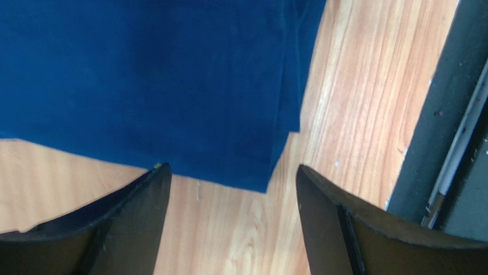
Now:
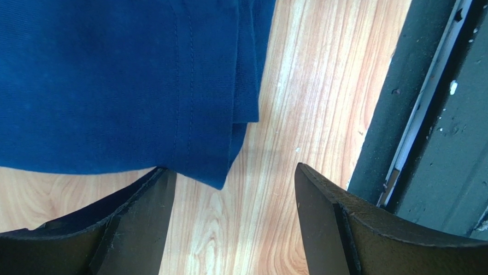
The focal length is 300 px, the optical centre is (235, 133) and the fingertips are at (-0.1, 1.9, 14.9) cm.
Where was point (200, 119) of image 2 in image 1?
[246, 128]
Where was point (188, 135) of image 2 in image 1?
[234, 142]
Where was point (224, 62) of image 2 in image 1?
[270, 78]
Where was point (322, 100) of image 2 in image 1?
[361, 117]
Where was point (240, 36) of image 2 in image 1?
[286, 55]
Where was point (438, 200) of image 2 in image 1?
out of view
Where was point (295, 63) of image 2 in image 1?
[336, 81]
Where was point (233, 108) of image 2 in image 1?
[276, 119]
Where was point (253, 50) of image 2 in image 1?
[297, 66]
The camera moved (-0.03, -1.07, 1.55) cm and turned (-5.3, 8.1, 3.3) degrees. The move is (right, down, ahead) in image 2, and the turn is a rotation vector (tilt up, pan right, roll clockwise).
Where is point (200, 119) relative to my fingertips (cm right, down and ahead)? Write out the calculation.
Match in image 1: (246, 128)
Lens distortion: small
With the camera's turn undone = (246, 128) rotated by (5.3, -8.1, -3.3) degrees = (202, 101)
Disparity in y = 101 - 119 = -18 px
Pixels from centre = 101 - 133 = -32 px
Depth = (focal length · move down - pixels from centre · move ahead) / disparity = (300 · (-1.07) - (-32) · 1.55) / (-18) = (-321 - (-49.6)) / (-18) = -271.4 / (-18) = 15.1 cm
Right of the camera = (x - centre x) · depth / focal length = (200 - 235) · 15.1 / 300 = -1.8 cm
Down from the camera = (y - centre y) · depth / focal length = (119 - 133) · 15.1 / 300 = -0.7 cm
From the fingertips = (right, down, depth) - fingertips = (-1.8, -0.7, 15.1) - (-0.1, 1.9, 14.9) = (-1.7, -2.6, 0.2) cm
Between the fingers? no
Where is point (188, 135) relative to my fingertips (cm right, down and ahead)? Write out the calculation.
Match in image 1: (234, 142)
Lens distortion: small
With the camera's turn undone = (234, 142) rotated by (5.3, -8.1, -3.3) degrees = (191, 115)
Disparity in y = 115 - 135 = -20 px
Pixels from centre = 115 - 133 = -18 px
Depth = (focal length · move down - pixels from centre · move ahead) / disparity = (300 · (-1.07) - (-18) · 1.55) / (-20) = (-321 - (-27.9)) / (-20) = -293.1 / (-20) = 14.7 cm
Right of the camera = (x - centre x) · depth / focal length = (188 - 235) · 14.7 / 300 = -2.3 cm
Down from the camera = (y - centre y) · depth / focal length = (135 - 133) · 14.7 / 300 = 0.1 cm
From the fingertips = (right, down, depth) - fingertips = (-2.3, 0.1, 14.7) - (-0.1, 1.9, 14.9) = (-2.2, -1.8, -0.2) cm
Between the fingers? maybe
